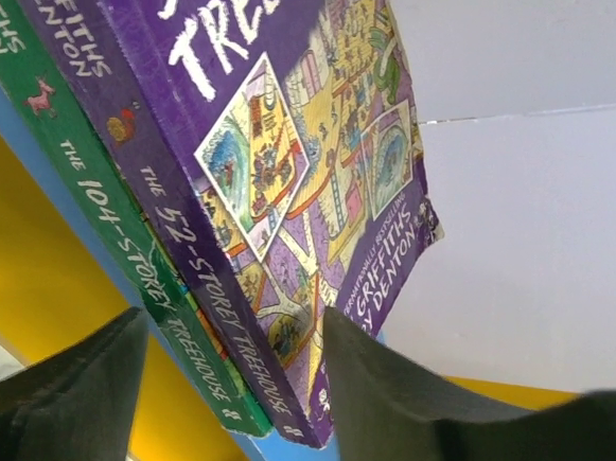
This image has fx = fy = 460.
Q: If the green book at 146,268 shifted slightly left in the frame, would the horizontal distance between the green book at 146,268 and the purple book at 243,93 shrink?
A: no
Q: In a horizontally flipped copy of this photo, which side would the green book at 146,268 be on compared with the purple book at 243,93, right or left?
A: right
